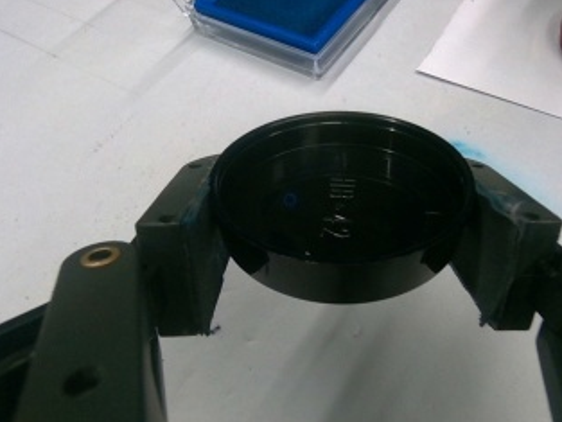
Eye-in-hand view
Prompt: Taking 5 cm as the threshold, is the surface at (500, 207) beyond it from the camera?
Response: Yes.

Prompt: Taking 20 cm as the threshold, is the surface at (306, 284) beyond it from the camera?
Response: No.

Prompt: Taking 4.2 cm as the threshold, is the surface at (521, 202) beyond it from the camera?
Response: Yes.

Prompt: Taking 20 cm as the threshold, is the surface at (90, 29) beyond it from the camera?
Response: Yes.

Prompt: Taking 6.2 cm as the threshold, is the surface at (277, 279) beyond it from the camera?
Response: Yes.

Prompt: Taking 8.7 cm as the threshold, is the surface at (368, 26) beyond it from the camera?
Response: Yes.

